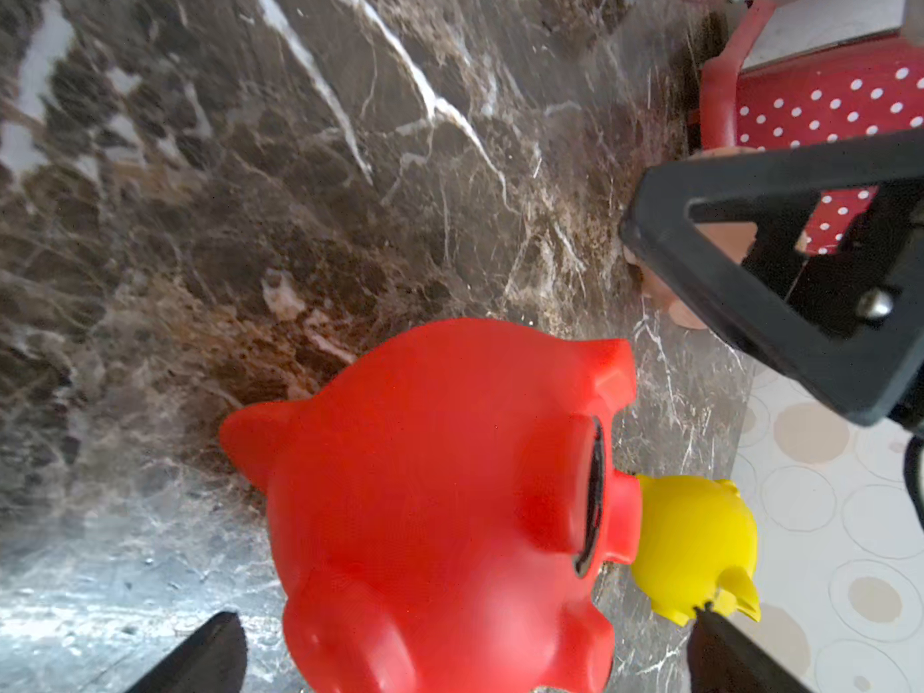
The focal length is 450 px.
1. Teleop here — fingers closer to the yellow piggy bank at [694, 538] or the red piggy bank at [439, 525]?
the red piggy bank
